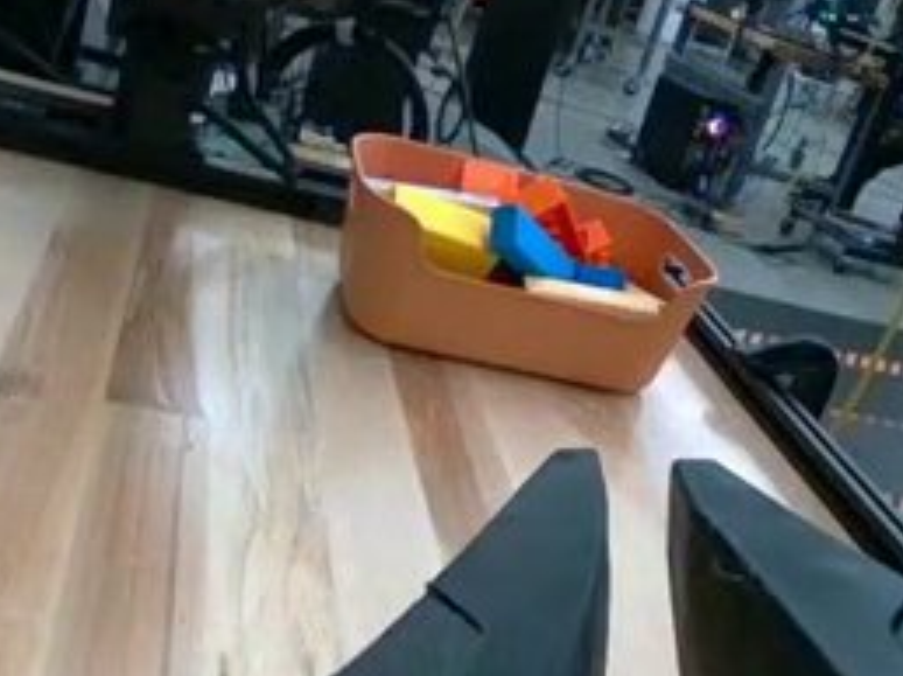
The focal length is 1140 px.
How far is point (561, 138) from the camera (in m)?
5.110
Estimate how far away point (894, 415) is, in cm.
354.4
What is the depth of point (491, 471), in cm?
50.9
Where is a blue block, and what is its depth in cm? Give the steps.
Pixel: (526, 246)
Endpoints: (495, 217), (556, 278)
Size in the image = √((556 − 495)² + (278 − 217)²) = 86 px
Physical size ≈ 4.7 cm
Distance from the camera = focal length × physical size / size in the image = 1140 × 4.7 / 86 = 62.3 cm
